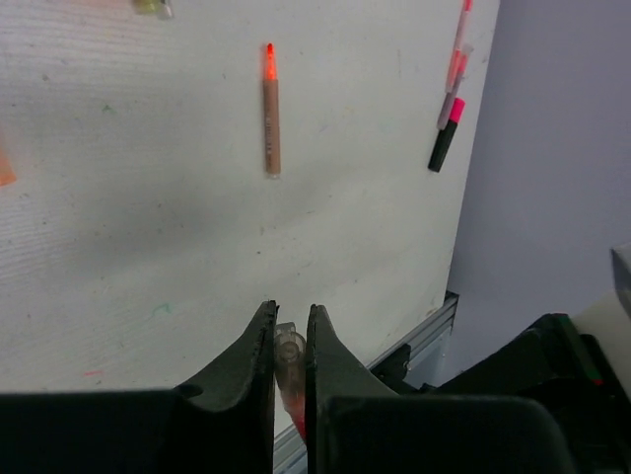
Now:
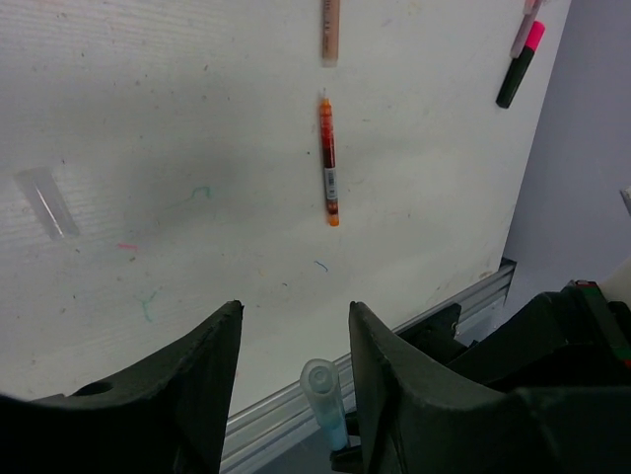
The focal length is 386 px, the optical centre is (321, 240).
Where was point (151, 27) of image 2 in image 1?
[108, 185]
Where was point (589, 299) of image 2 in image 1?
moved
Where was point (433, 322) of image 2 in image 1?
[385, 366]
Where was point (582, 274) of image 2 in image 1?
[515, 305]
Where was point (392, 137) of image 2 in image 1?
[335, 220]
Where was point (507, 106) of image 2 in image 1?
[438, 169]
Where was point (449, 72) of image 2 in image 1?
[383, 154]
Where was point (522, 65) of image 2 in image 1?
[447, 135]
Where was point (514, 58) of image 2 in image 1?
[440, 130]
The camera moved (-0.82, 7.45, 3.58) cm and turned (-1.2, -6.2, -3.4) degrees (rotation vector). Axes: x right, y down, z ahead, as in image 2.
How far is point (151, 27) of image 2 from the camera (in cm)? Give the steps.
Same point in image 1: (108, 185)
Lens distortion: small
Corrected for the turn = (108, 185) rotated by (1.2, 6.2, 3.4) degrees = (163, 169)
Disparity in y = 169 − 27 = 142 px
Pixels from centre = 169 − 240 = -71 px
Depth = (focal length × move down − pixels from centre × move ahead) / disparity = (386 × 7.45 − (-71) × 3.58) / 142 = (2875.7 − (-254.18)) / 142 = 3129.88 / 142 = 22.0 cm
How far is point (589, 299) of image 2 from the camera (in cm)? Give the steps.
Same point in image 1: it moved, so can't triangulate
Estimated depth ≈ 13.0 cm
